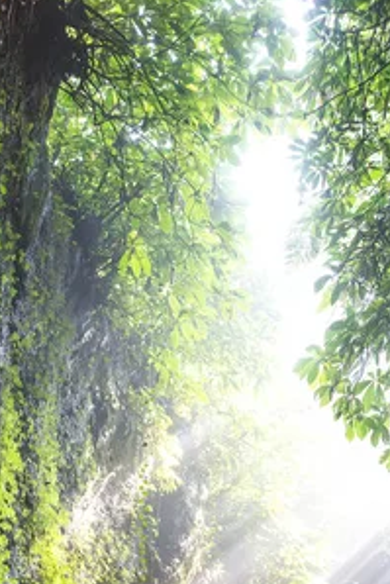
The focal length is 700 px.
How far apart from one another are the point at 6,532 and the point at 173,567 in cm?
634

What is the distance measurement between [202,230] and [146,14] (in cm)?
273

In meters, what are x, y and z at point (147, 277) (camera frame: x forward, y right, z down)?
(10.23, -0.66, -0.18)

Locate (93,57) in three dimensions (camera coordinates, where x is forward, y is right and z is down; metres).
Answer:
(9.71, -1.29, -2.95)

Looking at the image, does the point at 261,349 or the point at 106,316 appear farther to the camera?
the point at 261,349

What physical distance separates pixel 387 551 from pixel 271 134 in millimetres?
16477

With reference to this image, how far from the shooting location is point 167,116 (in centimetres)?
946

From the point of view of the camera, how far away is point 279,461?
1853 centimetres

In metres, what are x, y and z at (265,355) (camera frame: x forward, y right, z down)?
(15.57, 1.57, 1.43)

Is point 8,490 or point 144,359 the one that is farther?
point 144,359

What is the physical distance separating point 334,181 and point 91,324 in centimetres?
421

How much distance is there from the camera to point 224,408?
16.2 metres

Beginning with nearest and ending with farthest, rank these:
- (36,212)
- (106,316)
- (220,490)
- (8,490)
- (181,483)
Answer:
1. (8,490)
2. (36,212)
3. (106,316)
4. (181,483)
5. (220,490)

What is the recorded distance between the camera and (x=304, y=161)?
8107mm

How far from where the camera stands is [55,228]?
9.67 meters

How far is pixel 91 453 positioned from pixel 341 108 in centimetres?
565

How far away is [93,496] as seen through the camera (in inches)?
387

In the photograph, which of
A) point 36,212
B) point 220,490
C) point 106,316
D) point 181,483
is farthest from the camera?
point 220,490

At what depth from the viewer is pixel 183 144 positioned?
32.1ft

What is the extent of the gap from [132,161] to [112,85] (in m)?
1.14

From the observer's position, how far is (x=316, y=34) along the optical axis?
7.58 metres

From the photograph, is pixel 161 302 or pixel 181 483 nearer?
pixel 161 302

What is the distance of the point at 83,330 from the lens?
1018cm
